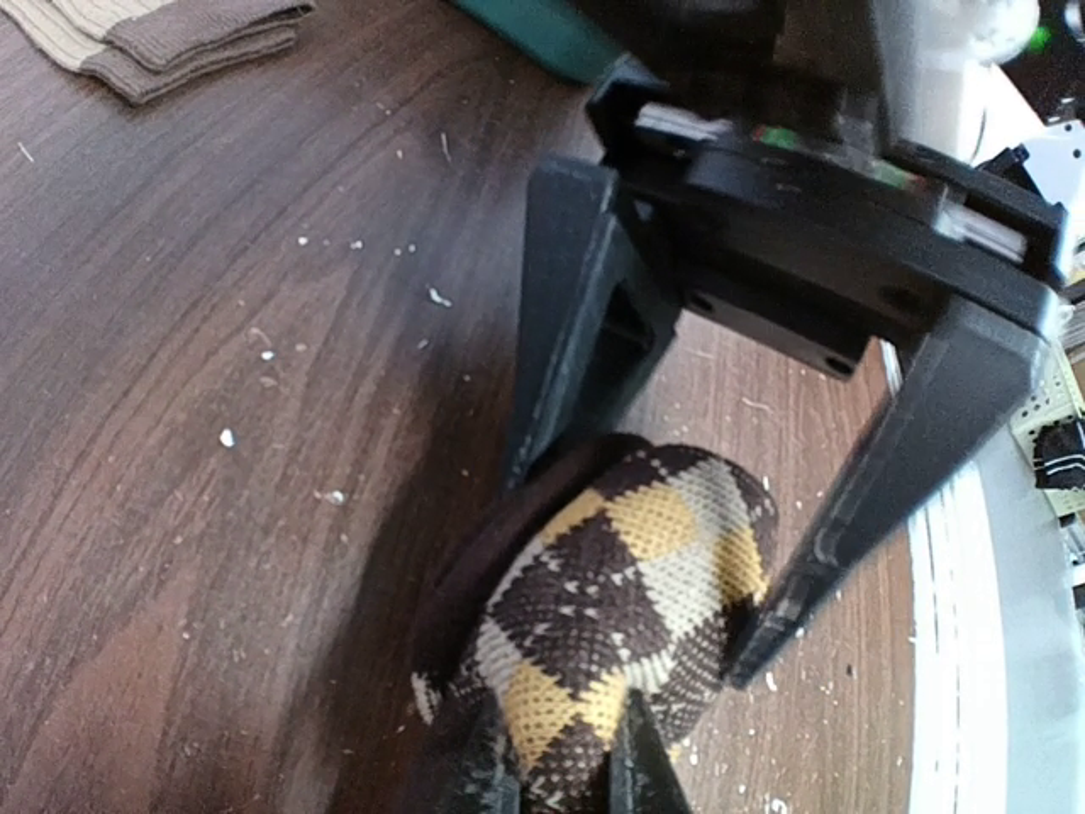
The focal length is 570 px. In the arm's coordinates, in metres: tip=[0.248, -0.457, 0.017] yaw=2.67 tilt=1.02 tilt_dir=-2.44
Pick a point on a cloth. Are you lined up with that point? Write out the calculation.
Cloth: at (144, 46)
Spot straight below the gripper: (563, 715)
Error right in the picture: about -0.133 m
Error up in the picture: about 0.149 m
Picture right, in the arm's axes = (cos(yaw), sin(yaw)) = (cos(2.67), sin(2.67)) = (-0.891, 0.454)
Picture up, in the arm's axes = (-sin(yaw), cos(yaw)) = (-0.454, -0.891)
Move = error right * picture right + error up * picture up = -0.133 * (-0.891, 0.454) + 0.149 * (-0.454, -0.891) = (0.051, -0.193) m
Target = tip + move = (0.248, -0.457) + (0.051, -0.193) = (0.299, -0.650) m
Distance to move = sqrt(0.051^2 + (-0.193)^2) = 0.200 m
Lined up (within 0.02 m)? 0.200 >= 0.02, so no
